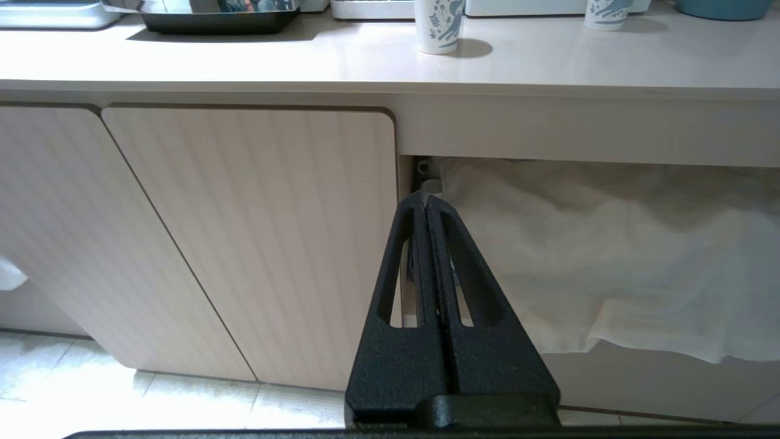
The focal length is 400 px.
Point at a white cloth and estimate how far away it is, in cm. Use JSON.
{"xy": [629, 249], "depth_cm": 73.3}
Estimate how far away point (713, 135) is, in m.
0.47
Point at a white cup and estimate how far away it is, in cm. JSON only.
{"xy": [442, 19], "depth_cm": 49.2}
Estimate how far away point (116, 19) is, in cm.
68.8
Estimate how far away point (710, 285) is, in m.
0.72
